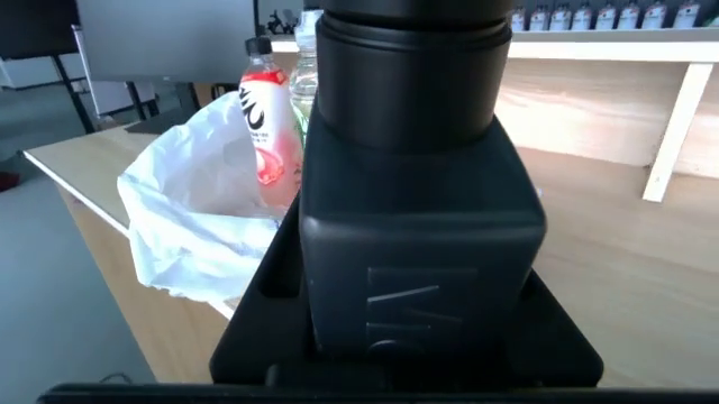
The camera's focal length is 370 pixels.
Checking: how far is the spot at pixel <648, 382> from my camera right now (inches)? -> 10.0 inches.
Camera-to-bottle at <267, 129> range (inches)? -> 17.6 inches.
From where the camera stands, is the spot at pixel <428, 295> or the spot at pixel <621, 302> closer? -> The spot at pixel <428, 295>.
